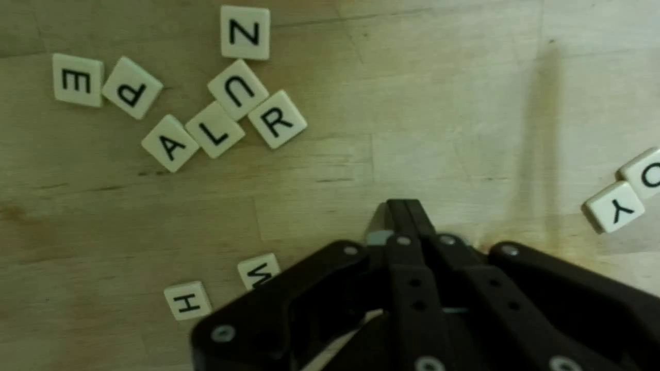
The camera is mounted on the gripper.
Tell me the distance from the viewpoint to point [307, 225]. Report lengths in centimetres. Just the number.

17.9

What depth would a depth sensor at the camera report for point [102, 42], in centimetres? Just the number.

15.3

At what distance from the camera does point [399, 61] appear, in centimetres? Just the number.

15.4

What distance is there between point [253, 290] and point [399, 61], in centimetres? Just the number.

10.7

Check whether the distance from the camera to point [129, 317] is below 10 centimeters.

No

Tell me the distance from the camera to point [118, 23]. Report lengths in centimetres. Just the number.

15.1

Can you tell me whether point [120, 39] or point [253, 290] is closer to the camera?

point [253, 290]

How far is point [307, 225] away from point [120, 39], in centimetres? Just the number.

11.0

